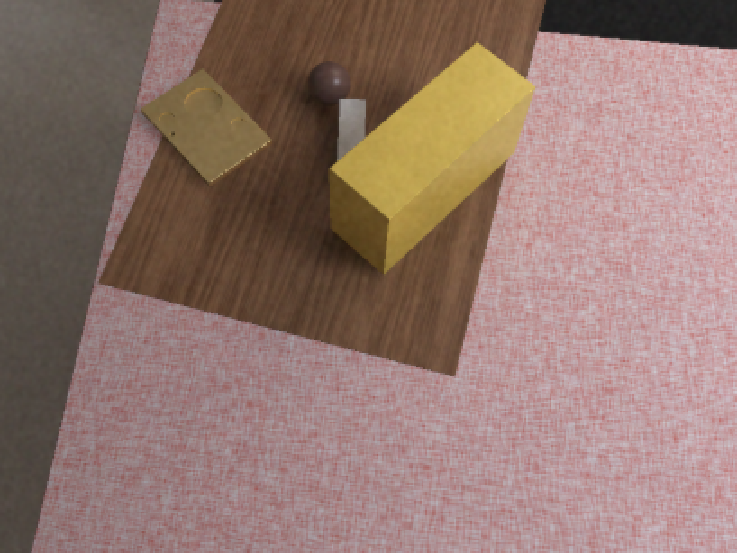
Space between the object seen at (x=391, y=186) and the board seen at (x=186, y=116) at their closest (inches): 6
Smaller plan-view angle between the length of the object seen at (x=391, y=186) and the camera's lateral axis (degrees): 46
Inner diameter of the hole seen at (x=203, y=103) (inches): 2
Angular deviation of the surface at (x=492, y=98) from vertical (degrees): 90
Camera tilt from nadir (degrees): 25
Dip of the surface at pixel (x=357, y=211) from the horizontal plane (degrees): 90
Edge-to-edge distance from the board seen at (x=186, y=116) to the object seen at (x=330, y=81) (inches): 3
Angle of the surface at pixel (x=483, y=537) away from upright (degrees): 90
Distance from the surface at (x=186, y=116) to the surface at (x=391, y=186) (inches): 14
